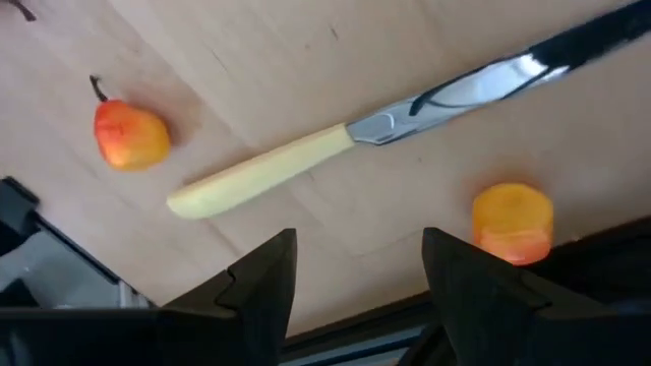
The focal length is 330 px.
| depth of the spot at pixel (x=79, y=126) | 18 centimeters |
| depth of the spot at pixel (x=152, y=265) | 23 centimeters |
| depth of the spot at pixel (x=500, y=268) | 7 centimeters |
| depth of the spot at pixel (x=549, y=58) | 10 centimeters |
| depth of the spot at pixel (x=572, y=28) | 9 centimeters |
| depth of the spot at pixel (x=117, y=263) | 25 centimeters |
